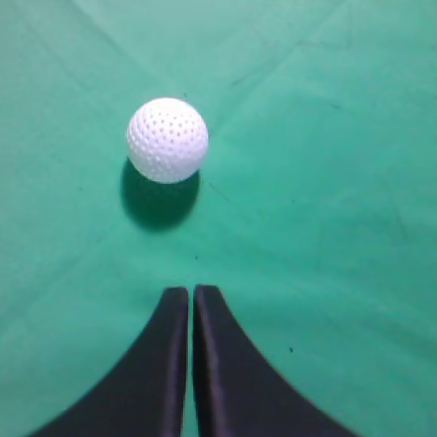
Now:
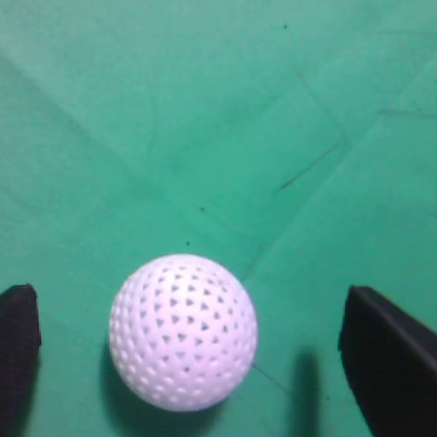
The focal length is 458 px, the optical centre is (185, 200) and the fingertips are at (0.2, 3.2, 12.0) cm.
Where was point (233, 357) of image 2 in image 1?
[191, 146]
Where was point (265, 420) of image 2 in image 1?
[217, 216]
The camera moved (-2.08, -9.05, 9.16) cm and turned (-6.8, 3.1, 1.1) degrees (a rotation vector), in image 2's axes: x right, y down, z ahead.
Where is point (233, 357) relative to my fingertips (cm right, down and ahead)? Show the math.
Match in image 1: (191, 146)
Lens distortion: small
Corrected for the turn = (191, 146) rotated by (6.8, -3.1, -1.1) degrees = (164, 90)
Shift in y = 90 - 357 = -267 px
Pixels from centre = 90 - 200 = -110 px
Depth = (focal length * move down - pixels from centre * move ahead) / shift = (458 * (-9.05) - (-110) * 9.16) / (-267) = (-4144.9 - (-1007.6)) / (-267) = -3137.3 / (-267) = 11.8 cm
Right of the camera = (x - centre x) * depth / focal length = (233 - 185) * 11.8 / 458 = 1.2 cm
Down from the camera = (y - centre y) * depth / focal length = (357 - 200) * 11.8 / 458 = 4.0 cm
From the fingertips = (right, down, depth) - fingertips = (1.2, 4.0, 11.8) - (0.2, 3.2, 12.0) = (1.0, 0.8, -0.2) cm
If I closed now, would that point be between the fingertips? yes
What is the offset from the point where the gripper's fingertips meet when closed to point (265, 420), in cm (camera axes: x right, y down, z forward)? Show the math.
Match in image 1: (217, 216)
Lens distortion: small
Corrected for the turn = (217, 216) rotated by (6.8, -3.1, -1.1) degrees = (192, 161)
Shift in y = 161 - 420 = -259 px
Pixels from centre = 161 - 200 = -39 px
Depth = (focal length * move down - pixels from centre * move ahead) / shift = (458 * (-9.05) - (-39) * 9.16) / (-259) = (-4144.9 - (-357.24)) / (-259) = -3787.66 / (-259) = 14.6 cm
Right of the camera = (x - centre x) * depth / focal length = (265 - 185) * 14.6 / 458 = 2.6 cm
Down from the camera = (y - centre y) * depth / focal length = (420 - 200) * 14.6 / 458 = 7.0 cm
From the fingertips = (right, down, depth) - fingertips = (2.6, 7.0, 14.6) - (0.2, 3.2, 12.0) = (2.4, 3.8, 2.6) cm
If I closed now, would that point be between the fingertips? no
